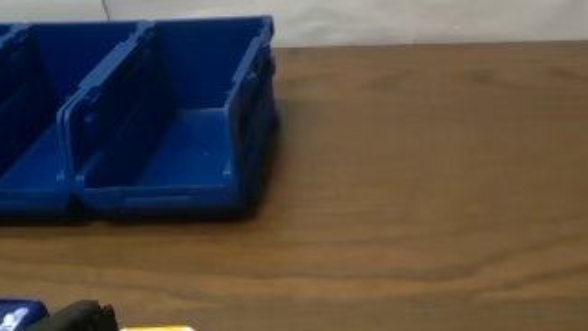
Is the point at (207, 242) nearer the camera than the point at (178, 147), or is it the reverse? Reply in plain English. The point at (207, 242), it seems.
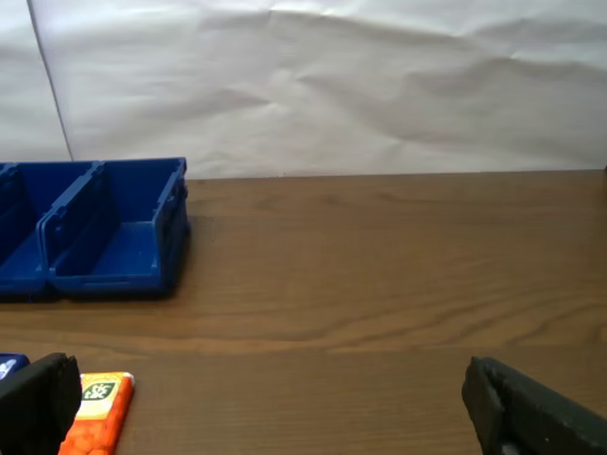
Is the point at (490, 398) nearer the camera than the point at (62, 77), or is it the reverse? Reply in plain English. The point at (490, 398), it seems.
